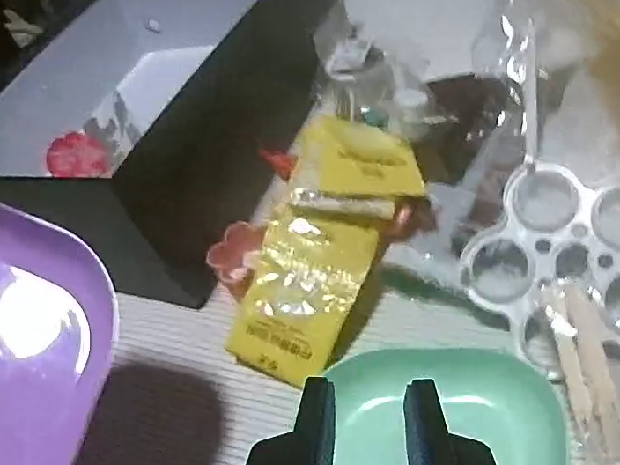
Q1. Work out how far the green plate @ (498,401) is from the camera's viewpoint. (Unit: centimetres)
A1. ~26.1 cm

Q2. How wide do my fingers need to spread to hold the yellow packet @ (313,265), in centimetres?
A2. ~5.7 cm

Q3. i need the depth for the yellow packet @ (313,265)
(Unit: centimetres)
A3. ~29.7 cm

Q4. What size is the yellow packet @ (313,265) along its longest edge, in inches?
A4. ~3.6 in

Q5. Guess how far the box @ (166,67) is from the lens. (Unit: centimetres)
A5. ~56.6 cm

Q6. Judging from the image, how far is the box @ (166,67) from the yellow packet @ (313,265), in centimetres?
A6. ~39.7 cm

